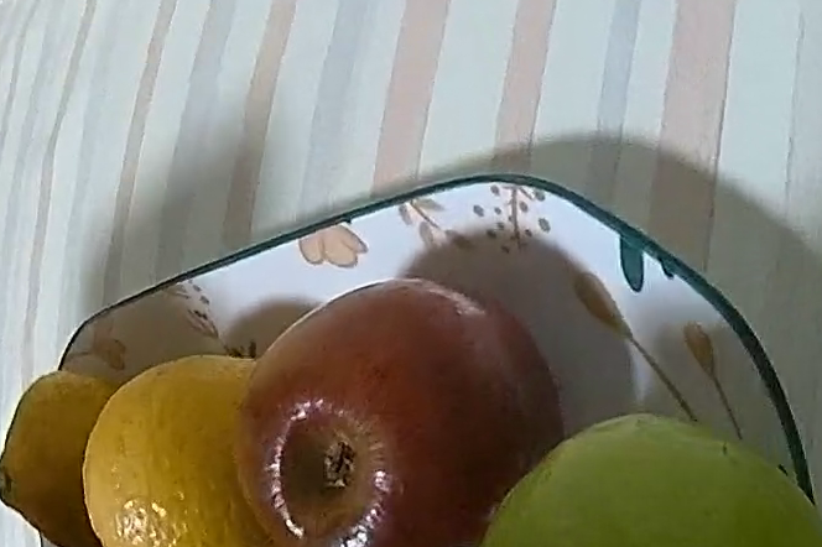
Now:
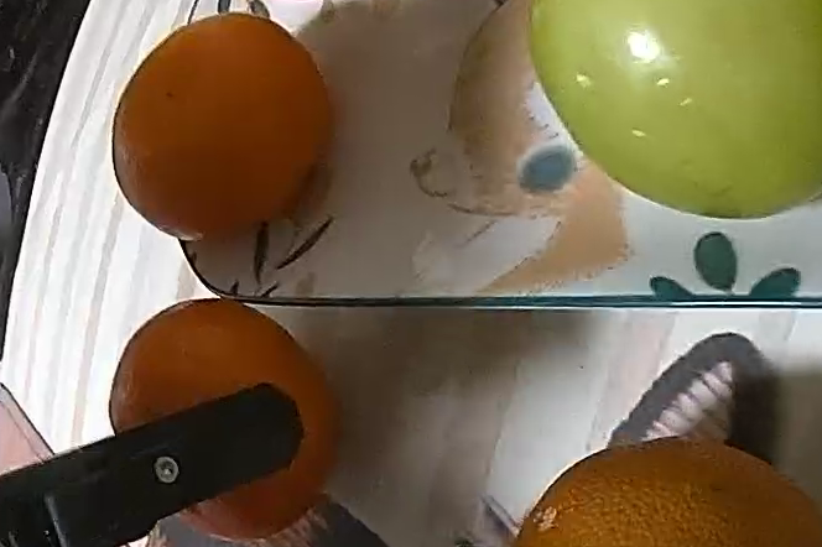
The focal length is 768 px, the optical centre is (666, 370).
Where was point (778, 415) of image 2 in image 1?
out of view
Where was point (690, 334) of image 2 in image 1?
out of view
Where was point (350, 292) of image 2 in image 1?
out of view
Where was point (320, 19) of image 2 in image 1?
hidden
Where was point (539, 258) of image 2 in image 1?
out of view
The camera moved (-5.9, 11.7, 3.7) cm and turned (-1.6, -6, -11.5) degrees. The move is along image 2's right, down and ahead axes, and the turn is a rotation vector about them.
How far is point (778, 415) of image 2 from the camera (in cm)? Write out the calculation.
In image 1: out of view, so can't triangulate
Estimated depth ≈ 14.8 cm
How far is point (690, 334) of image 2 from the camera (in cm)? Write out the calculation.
In image 1: out of view, so can't triangulate
Estimated depth ≈ 15.6 cm
